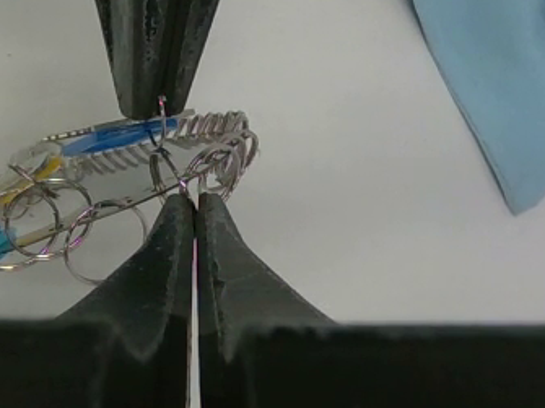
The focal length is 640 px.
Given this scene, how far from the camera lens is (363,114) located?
421 mm

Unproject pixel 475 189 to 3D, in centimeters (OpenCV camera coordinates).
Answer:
(14.8, -1.2, 48.5)

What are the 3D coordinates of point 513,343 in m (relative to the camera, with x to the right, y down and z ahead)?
(0.013, 0.007, 0.036)

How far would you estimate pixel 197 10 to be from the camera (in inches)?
4.64

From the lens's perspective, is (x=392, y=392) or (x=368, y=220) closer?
(x=392, y=392)

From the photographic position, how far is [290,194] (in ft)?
1.28

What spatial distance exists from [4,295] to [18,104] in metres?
0.09

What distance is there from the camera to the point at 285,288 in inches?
3.61

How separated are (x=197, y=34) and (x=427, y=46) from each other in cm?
36.1

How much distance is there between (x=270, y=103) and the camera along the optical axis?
0.38 meters

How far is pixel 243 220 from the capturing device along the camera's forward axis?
371 millimetres

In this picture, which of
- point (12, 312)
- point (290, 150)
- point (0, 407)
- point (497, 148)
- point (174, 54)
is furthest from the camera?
point (497, 148)

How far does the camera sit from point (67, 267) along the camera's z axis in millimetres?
312

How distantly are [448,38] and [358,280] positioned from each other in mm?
181

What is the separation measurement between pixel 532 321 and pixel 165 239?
1.565 feet

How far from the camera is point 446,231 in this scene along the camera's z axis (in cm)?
46.9

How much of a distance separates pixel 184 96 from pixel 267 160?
24.3cm

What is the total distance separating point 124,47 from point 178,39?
0.54 inches

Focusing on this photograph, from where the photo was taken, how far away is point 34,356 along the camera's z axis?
3.3cm

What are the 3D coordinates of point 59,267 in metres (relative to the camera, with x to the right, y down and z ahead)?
(-0.106, 0.032, 0.312)

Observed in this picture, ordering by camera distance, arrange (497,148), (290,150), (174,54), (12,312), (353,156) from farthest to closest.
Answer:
(497,148)
(353,156)
(290,150)
(12,312)
(174,54)

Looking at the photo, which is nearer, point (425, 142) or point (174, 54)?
point (174, 54)
